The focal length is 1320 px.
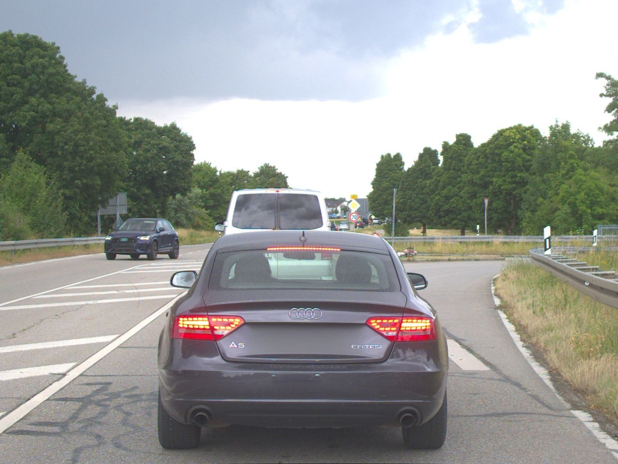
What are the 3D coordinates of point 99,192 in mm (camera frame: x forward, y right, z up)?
(75296, -11887, 2229)

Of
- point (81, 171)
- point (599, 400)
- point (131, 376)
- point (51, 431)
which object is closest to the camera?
point (51, 431)

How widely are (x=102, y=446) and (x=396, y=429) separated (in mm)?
2280

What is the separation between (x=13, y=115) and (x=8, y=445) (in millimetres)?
66560

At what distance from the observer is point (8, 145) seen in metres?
71.1

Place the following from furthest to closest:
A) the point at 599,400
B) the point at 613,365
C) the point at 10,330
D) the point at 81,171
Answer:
the point at 81,171 → the point at 10,330 → the point at 613,365 → the point at 599,400

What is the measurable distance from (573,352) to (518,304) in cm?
838

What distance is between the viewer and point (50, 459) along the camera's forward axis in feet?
27.1

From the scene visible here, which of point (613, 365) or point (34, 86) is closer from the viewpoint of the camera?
point (613, 365)

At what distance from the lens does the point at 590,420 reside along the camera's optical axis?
32.4ft

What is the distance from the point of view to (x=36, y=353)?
569 inches

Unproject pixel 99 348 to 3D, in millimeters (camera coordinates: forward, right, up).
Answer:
(15077, -2382, -1310)

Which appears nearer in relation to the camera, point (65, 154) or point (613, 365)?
point (613, 365)

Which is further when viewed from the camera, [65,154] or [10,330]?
[65,154]

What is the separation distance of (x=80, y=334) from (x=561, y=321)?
607 cm

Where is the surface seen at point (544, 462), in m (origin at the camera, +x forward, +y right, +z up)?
(8.19, 1.46, -1.42)

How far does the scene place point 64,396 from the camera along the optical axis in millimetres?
11057

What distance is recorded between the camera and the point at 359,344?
300 inches

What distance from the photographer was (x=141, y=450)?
28.3 ft

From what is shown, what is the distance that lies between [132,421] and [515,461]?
3.07 meters

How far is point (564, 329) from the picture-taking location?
15.6m

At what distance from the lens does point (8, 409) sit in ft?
33.8

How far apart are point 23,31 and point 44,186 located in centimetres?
2118
